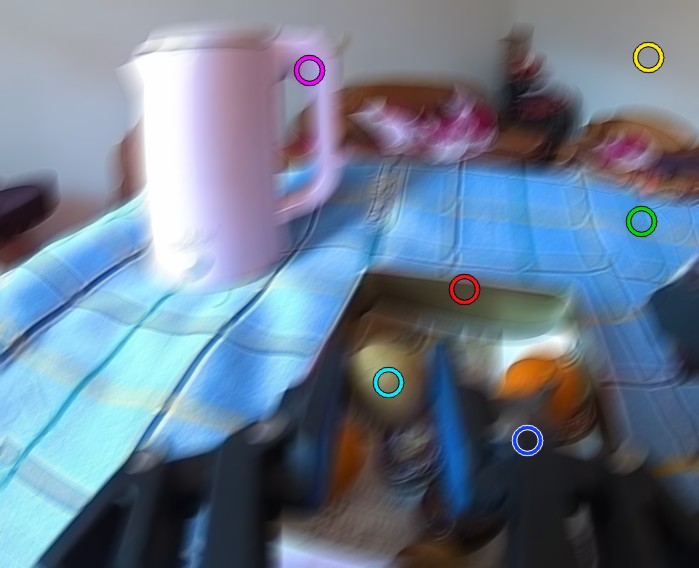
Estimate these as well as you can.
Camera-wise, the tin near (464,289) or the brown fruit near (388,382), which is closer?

The brown fruit.

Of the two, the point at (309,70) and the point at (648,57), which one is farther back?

The point at (648,57).

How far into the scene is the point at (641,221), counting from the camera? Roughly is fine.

0.39 meters.

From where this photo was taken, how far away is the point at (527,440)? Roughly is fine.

0.07 meters.

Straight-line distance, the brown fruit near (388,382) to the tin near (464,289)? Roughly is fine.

0.18 meters.

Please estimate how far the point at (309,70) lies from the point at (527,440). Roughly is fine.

0.33 meters.

